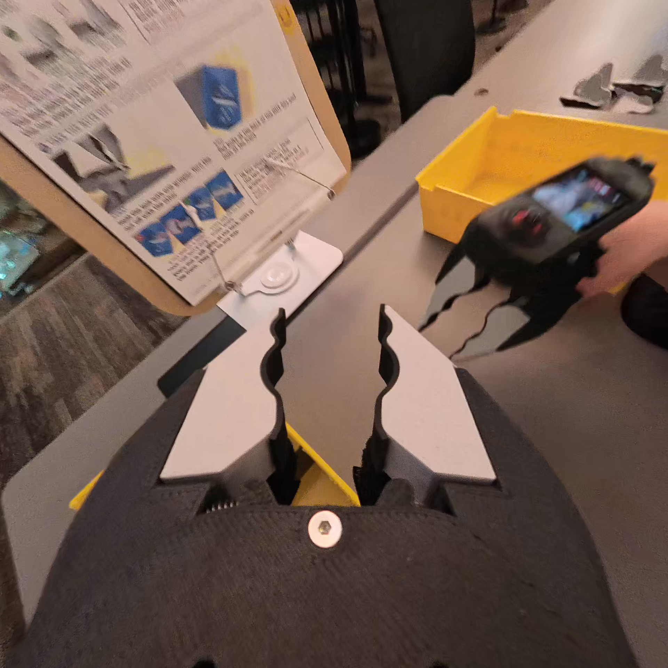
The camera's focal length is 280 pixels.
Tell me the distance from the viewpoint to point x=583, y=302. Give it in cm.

38.1 cm.

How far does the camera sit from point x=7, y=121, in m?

0.222 m.

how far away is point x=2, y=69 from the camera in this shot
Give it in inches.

8.4 in.

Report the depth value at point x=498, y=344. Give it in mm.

244 mm.

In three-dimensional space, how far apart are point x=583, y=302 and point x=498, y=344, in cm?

24.4 cm.

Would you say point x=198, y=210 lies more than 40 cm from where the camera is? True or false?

False.

